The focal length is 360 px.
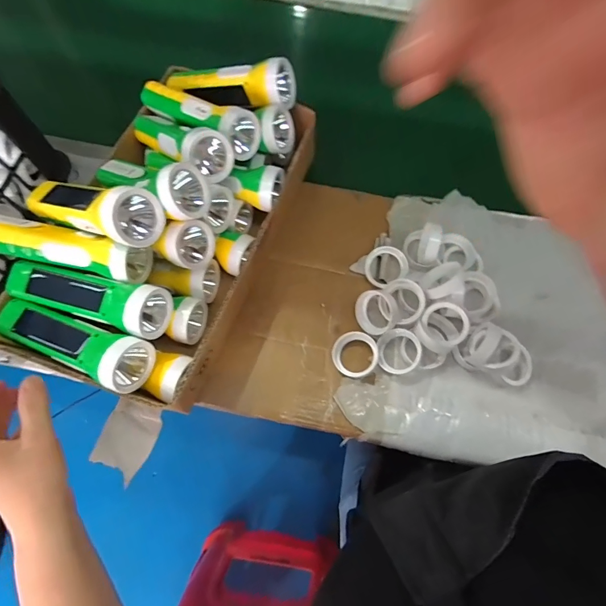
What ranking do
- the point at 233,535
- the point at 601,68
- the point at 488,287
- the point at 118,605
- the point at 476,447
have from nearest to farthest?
the point at 601,68, the point at 118,605, the point at 476,447, the point at 488,287, the point at 233,535

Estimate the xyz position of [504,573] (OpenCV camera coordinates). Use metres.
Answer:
(0.117, 0.158, 0.192)

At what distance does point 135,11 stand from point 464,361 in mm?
883

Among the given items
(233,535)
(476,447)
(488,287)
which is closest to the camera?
(476,447)

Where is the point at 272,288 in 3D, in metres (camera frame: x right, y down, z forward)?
(-0.038, -0.017, 0.478)

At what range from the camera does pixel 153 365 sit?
0.373 metres

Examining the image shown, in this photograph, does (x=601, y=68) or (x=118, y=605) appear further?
(x=118, y=605)

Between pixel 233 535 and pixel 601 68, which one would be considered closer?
pixel 601 68

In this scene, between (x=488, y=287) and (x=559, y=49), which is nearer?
(x=559, y=49)

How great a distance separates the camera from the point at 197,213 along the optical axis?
1.260 feet

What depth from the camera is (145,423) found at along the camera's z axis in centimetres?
41.8

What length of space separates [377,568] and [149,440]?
29.3cm

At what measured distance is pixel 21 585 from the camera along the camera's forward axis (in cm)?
28.5

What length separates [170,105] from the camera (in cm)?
46.5

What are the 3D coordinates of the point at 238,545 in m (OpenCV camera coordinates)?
(-0.154, 0.585, 0.833)

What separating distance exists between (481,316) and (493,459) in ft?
0.541

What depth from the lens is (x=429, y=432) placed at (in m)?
0.396

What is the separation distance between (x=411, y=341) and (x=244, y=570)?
91.3 cm

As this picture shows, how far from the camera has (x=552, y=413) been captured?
40.5 centimetres

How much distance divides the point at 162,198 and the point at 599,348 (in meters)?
0.523

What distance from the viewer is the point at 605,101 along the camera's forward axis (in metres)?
0.110

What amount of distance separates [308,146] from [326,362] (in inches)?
11.82

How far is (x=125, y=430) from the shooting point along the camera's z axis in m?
0.414
